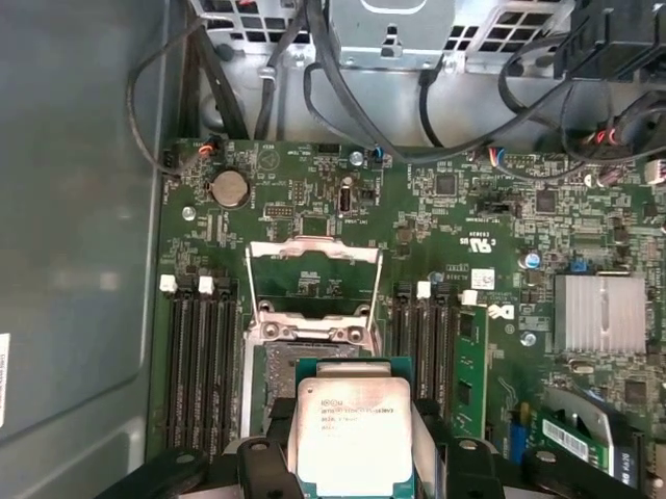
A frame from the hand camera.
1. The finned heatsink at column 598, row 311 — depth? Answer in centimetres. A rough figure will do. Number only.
22
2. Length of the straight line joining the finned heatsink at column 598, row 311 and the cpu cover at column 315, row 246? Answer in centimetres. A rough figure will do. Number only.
16
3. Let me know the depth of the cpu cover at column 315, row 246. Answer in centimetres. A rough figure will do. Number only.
23
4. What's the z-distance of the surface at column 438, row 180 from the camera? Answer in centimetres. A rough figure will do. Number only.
24
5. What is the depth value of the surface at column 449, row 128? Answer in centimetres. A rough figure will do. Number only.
25
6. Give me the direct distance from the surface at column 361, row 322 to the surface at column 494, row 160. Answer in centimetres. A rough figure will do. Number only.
11
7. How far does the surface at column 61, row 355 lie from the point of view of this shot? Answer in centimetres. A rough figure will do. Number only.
16
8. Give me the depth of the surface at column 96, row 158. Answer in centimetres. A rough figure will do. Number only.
18
